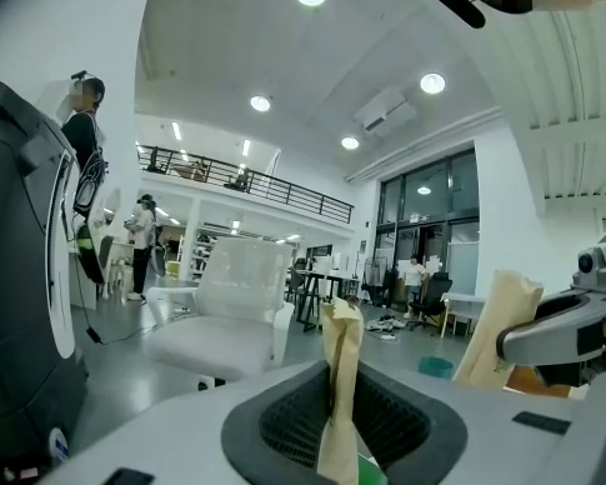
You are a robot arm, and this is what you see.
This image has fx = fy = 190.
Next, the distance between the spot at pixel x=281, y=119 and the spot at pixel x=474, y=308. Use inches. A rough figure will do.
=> Close to 272 inches.
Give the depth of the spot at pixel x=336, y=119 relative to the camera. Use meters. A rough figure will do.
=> 5.31 meters from the camera.
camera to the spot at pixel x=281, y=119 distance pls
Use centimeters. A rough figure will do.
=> 557 centimeters from the camera.
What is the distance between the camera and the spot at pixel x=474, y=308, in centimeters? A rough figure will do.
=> I'd estimate 223 centimeters.
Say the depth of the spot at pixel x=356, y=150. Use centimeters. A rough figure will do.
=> I'd estimate 626 centimeters.
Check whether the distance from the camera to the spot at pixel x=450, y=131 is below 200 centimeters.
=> No.
